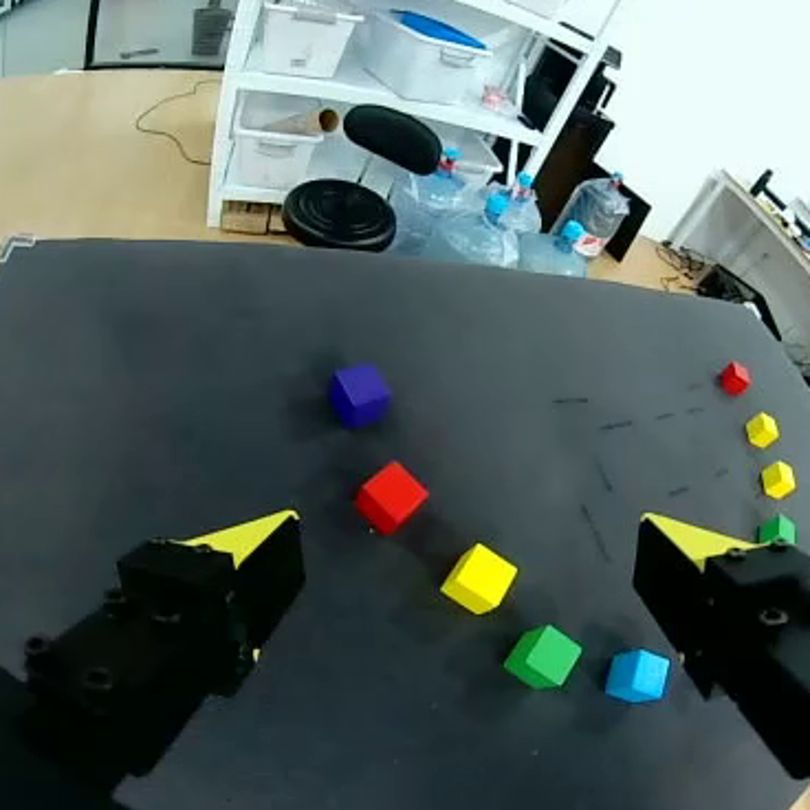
For the green cube @ column 542, row 659 to reach the end blue cube @ column 362, row 395, which vertical direction in the image does it need to move?
up
Image-space vertical direction of the yellow cube @ column 478, row 584 relative to the end blue cube @ column 362, row 395: up or down?
down
If you use the green cube @ column 542, row 659 as a reference, is the end blue cube @ column 362, row 395 on the left or the right in the photo?
left
Is the end blue cube @ column 362, row 395 too wide to fit between the fingers when they open to 8 cm?
no
